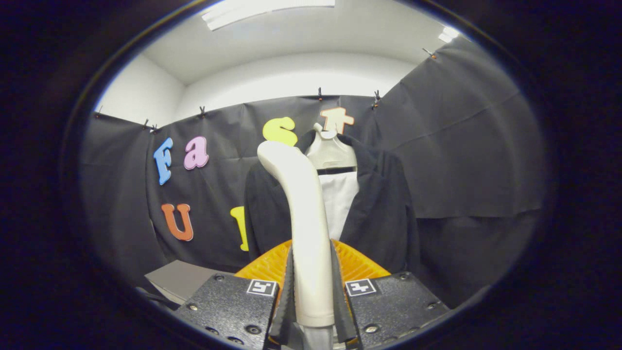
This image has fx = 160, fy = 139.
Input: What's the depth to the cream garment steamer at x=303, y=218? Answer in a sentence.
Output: In camera coordinates, the cream garment steamer at x=303, y=218 has a depth of 0.118 m.
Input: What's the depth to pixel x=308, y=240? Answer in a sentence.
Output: In camera coordinates, pixel x=308, y=240 has a depth of 0.109 m.
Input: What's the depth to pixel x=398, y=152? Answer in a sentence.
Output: In camera coordinates, pixel x=398, y=152 has a depth of 0.705 m.
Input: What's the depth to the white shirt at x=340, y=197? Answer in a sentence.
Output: In camera coordinates, the white shirt at x=340, y=197 has a depth of 0.331 m.
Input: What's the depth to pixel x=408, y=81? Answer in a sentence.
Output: In camera coordinates, pixel x=408, y=81 has a depth of 0.501 m.
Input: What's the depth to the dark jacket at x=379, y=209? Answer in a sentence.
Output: In camera coordinates, the dark jacket at x=379, y=209 has a depth of 0.320 m.
